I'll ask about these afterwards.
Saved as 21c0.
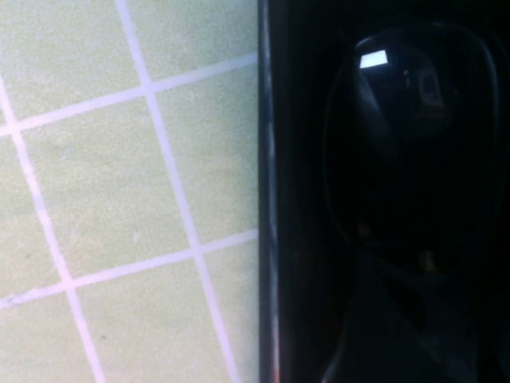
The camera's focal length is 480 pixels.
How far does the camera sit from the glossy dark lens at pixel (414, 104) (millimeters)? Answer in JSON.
{"estimate_mm": 118}
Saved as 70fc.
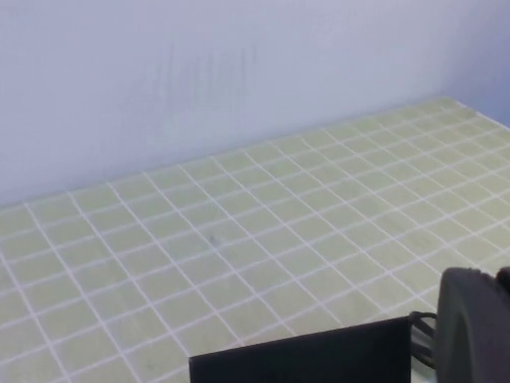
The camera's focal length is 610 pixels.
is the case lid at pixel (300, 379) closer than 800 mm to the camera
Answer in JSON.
{"estimate": true}
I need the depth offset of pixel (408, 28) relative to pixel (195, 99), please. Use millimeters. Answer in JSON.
{"estimate_mm": 158}
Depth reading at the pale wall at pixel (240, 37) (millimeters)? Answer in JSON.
{"estimate_mm": 786}
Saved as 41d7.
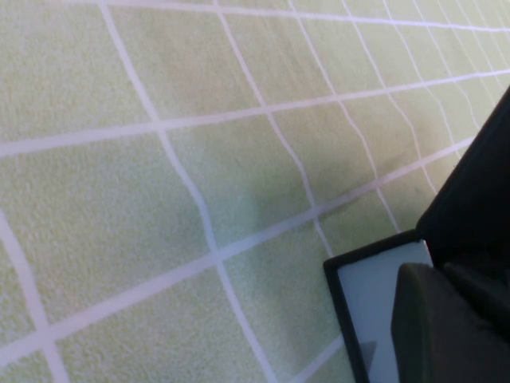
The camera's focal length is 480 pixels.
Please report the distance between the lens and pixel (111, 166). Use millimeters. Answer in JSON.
{"estimate_mm": 118}
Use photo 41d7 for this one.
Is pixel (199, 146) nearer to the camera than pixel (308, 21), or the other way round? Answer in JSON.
{"estimate": "pixel (199, 146)"}
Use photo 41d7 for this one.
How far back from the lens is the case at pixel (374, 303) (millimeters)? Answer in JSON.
{"estimate_mm": 149}
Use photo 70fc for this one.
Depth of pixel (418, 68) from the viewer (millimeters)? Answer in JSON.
{"estimate_mm": 1025}
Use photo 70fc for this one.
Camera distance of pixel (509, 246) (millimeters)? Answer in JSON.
{"estimate_mm": 730}
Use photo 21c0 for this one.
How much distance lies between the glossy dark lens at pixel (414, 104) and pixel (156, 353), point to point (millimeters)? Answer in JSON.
{"estimate_mm": 101}
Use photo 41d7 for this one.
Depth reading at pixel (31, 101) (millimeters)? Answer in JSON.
{"estimate_mm": 110}
